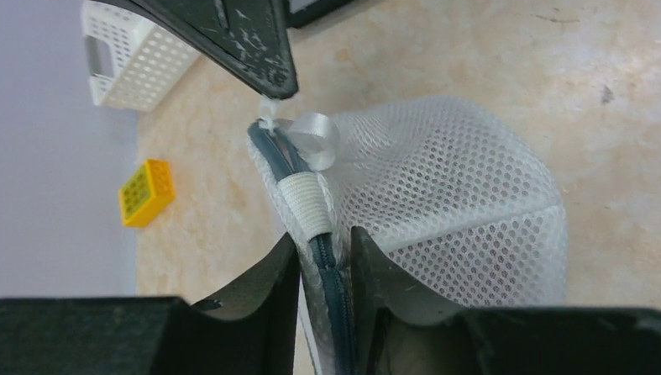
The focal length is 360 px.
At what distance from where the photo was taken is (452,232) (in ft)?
0.516

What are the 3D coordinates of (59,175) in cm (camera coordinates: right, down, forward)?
(-41.3, -1.9, 54.2)

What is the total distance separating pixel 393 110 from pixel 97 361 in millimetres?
187

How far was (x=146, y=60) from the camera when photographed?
0.493 metres

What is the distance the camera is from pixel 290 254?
0.370ft

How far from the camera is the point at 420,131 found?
182 mm

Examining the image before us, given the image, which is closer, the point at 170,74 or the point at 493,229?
the point at 493,229

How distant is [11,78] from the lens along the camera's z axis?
1.707 feet

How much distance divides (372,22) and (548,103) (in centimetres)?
18.2

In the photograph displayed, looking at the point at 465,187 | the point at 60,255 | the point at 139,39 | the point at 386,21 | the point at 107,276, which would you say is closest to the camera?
the point at 465,187

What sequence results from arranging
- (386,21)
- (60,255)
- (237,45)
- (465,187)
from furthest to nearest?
(60,255) > (386,21) > (465,187) > (237,45)

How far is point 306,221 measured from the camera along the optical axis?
128mm

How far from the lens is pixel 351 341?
0.123 meters

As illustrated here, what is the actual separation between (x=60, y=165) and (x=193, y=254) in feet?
0.878

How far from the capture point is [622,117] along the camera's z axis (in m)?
0.234

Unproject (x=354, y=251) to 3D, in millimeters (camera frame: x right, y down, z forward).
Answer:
(8, 22, 125)

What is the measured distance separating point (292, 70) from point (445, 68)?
0.203 m

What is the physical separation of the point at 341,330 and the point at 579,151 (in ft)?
0.716

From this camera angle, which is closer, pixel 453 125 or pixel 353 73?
pixel 453 125

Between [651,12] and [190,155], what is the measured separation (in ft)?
1.642

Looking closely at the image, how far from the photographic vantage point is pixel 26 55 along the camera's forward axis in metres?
0.542

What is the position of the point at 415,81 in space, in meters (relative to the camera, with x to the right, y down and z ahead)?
(0.075, -0.094, 0.323)
